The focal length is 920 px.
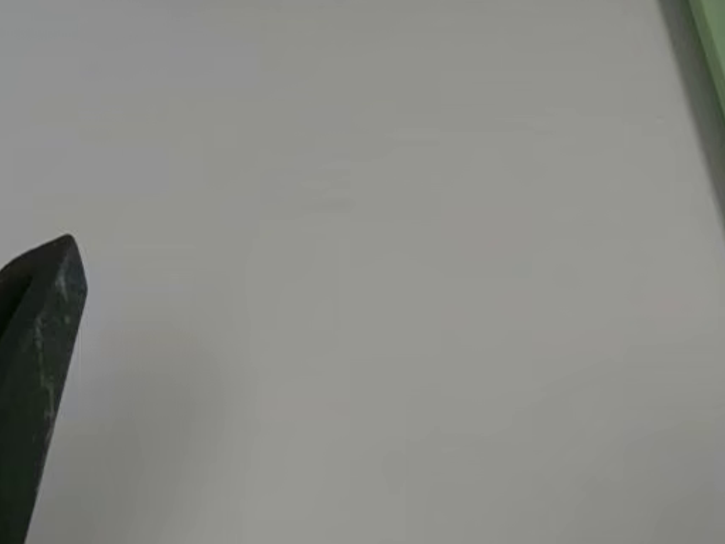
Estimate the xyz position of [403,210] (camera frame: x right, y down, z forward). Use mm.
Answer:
(14, -21, 319)

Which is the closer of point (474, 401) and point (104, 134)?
point (474, 401)

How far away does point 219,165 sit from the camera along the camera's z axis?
31.9 centimetres

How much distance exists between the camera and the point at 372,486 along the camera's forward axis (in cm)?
28.2

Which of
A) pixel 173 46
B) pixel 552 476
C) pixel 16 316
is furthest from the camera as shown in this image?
pixel 173 46

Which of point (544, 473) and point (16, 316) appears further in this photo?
point (544, 473)

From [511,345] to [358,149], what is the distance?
0.287 ft

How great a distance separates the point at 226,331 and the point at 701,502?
0.162 meters

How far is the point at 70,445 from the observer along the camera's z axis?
0.278 meters

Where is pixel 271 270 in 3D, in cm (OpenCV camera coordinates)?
(-3.0, 0.0, 30.6)

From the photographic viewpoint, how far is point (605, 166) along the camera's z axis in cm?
33.4

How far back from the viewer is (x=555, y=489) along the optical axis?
28.8cm

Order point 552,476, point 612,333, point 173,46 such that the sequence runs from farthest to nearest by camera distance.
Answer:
point 173,46
point 612,333
point 552,476

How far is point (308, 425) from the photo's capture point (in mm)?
288

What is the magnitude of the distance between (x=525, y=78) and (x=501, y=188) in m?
0.048

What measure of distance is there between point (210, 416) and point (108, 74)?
131mm

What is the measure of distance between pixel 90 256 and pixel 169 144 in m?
0.049

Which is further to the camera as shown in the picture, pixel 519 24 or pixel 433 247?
pixel 519 24

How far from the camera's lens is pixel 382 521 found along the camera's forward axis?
0.914 feet

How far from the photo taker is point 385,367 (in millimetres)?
298

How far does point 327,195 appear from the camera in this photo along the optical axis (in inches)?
12.55

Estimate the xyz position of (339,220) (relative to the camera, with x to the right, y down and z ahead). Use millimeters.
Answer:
(-8, -17, 315)

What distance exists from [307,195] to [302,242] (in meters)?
0.018
